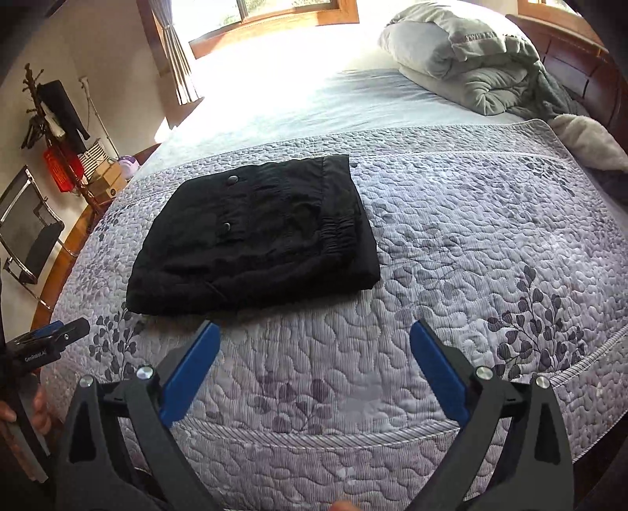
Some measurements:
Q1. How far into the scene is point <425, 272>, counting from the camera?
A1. 0.276 m

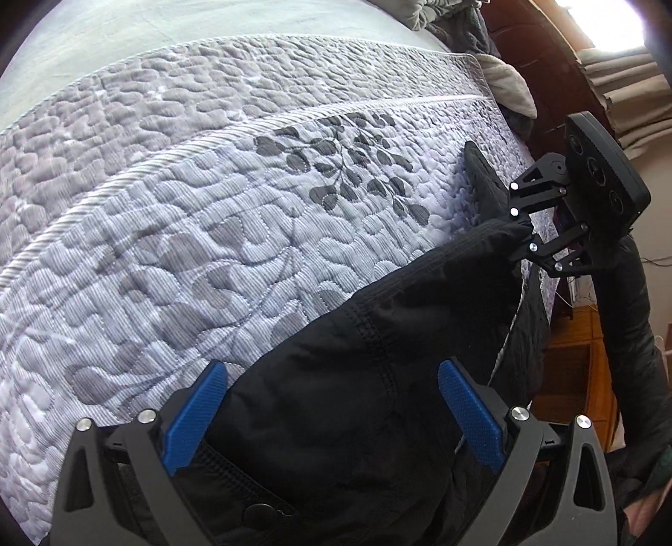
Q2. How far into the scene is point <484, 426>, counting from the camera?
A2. 0.066 m

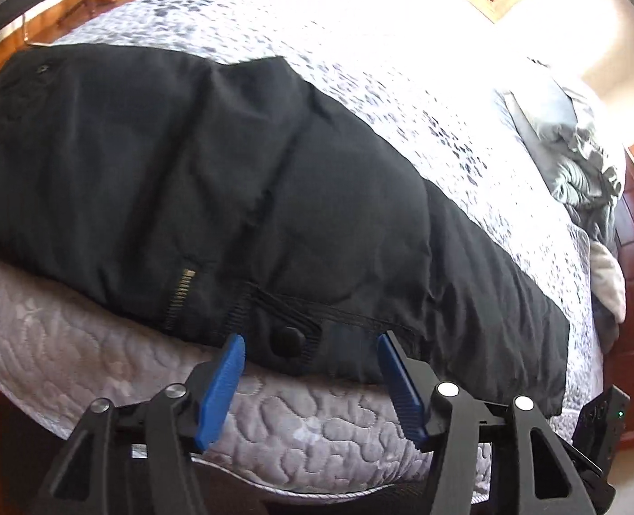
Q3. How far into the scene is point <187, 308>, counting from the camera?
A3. 0.163 m

